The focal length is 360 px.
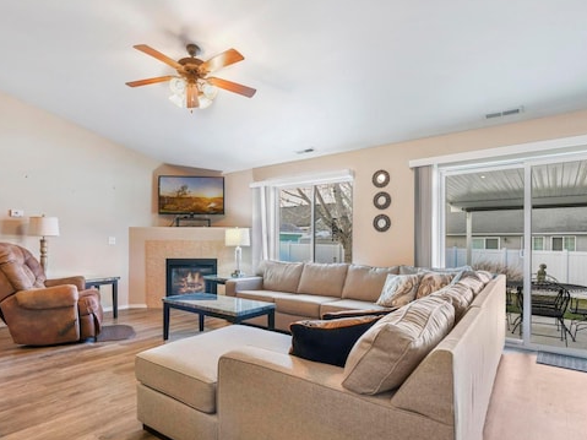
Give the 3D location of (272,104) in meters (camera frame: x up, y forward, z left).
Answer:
(1.24, 3.89, 0.24)

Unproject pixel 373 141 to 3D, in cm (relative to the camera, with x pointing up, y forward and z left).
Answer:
(98, 461, -98)

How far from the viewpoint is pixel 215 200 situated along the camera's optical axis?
6.02 metres

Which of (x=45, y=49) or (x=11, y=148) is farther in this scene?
(x=11, y=148)

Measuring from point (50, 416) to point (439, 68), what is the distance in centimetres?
377

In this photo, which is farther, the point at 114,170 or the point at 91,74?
the point at 114,170

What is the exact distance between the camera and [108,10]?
8.84ft

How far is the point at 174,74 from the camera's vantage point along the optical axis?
11.4ft

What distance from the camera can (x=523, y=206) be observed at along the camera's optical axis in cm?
396

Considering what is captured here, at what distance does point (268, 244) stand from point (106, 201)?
8.58 ft

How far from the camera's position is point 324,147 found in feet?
16.1

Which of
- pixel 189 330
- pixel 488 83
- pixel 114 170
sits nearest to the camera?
pixel 488 83

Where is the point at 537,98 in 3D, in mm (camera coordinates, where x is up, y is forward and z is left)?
(1065, 3399, -2135)

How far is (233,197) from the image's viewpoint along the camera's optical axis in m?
6.16

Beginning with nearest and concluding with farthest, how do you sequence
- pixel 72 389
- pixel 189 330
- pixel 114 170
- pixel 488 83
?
pixel 72 389 < pixel 488 83 < pixel 189 330 < pixel 114 170

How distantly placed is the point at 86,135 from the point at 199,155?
165 cm

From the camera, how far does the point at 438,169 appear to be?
436 centimetres

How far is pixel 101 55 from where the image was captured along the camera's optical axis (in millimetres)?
3283

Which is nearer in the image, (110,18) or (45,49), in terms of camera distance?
(110,18)

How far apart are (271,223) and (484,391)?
4182 mm

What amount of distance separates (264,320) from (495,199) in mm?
3005

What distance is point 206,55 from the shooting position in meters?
3.15

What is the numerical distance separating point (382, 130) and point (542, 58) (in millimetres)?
1647
